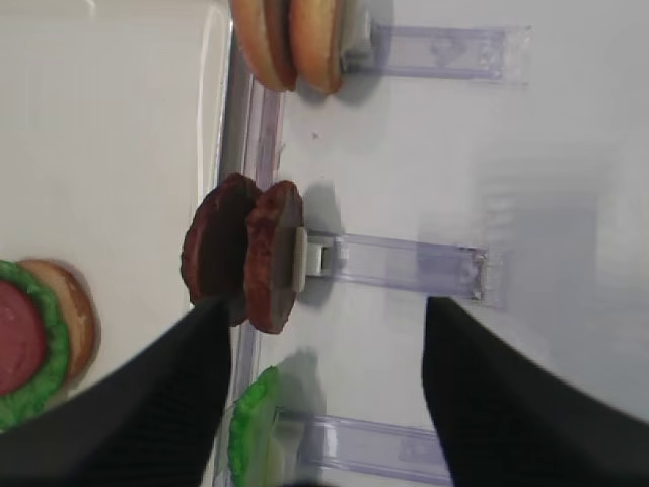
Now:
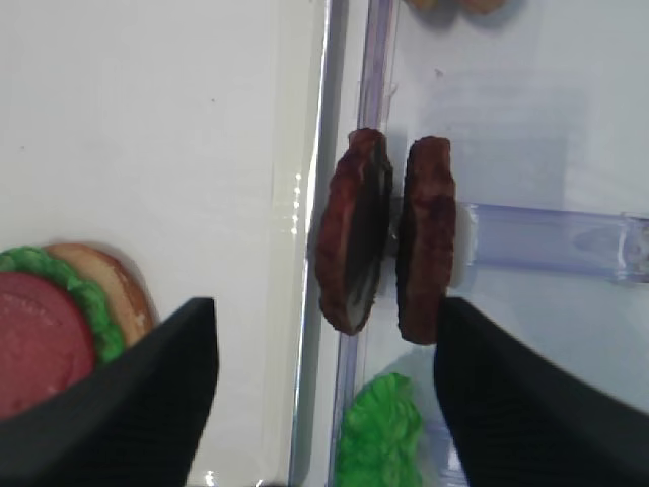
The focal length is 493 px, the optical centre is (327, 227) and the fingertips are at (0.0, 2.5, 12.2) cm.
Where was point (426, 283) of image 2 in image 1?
[253, 280]
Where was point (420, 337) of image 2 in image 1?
[261, 323]
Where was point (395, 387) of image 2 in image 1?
[270, 376]
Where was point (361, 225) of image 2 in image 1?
[219, 241]
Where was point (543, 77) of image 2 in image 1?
[393, 140]
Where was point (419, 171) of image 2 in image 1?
[258, 203]
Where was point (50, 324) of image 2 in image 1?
[11, 319]
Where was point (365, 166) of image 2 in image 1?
[222, 198]
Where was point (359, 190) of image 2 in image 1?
[213, 214]
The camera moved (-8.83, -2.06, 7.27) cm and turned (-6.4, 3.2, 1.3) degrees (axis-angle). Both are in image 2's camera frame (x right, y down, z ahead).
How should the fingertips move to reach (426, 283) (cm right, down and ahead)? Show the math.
In image 1: (253, 280)
Lens distortion: small
With the camera's turn undone = (253, 280) rotated by (6.4, -3.2, -1.3) degrees = (226, 227)
Shift in x = 226 − 426 = -200 px
Pixels from centre = 226 − 327 = -101 px
Depth = (focal length × move right − pixels from centre × move ahead) / shift = (493 × (-8.83) − (-101) × 7.27) / (-200) = (-4353.19 − (-734.27)) / (-200) = -3618.92 / (-200) = 18.1 cm
Right of the camera = (x − centre x) × depth / focal length = (426 − 327) × 18.1 / 493 = 3.6 cm
Down from the camera = (y − centre y) × depth / focal length = (283 − 227) × 18.1 / 493 = 2.1 cm
Offset = (right, down, depth) − fingertips = (3.6, 2.1, 18.1) − (0.0, 2.5, 12.2) = (3.6, -0.4, 5.9) cm
Between the fingers? no
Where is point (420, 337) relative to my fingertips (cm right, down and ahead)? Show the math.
In image 1: (261, 323)
Lens distortion: small
With the camera's turn undone = (261, 323) rotated by (6.4, -3.2, -1.3) degrees = (236, 269)
Shift in x = 236 − 420 = -184 px
Pixels from centre = 236 − 327 = -91 px
Depth = (focal length × move right − pixels from centre × move ahead) / shift = (493 × (-8.83) − (-91) × 7.27) / (-184) = (-4353.19 − (-661.57)) / (-184) = -3691.62 / (-184) = 20.1 cm
Right of the camera = (x − centre x) × depth / focal length = (420 − 327) × 20.1 / 493 = 3.8 cm
Down from the camera = (y − centre y) × depth / focal length = (337 − 227) × 20.1 / 493 = 4.5 cm
Offset = (right, down, depth) − fingertips = (3.8, 4.5, 20.1) − (0.0, 2.5, 12.2) = (3.8, 2.0, 7.9) cm
Between the fingers? no
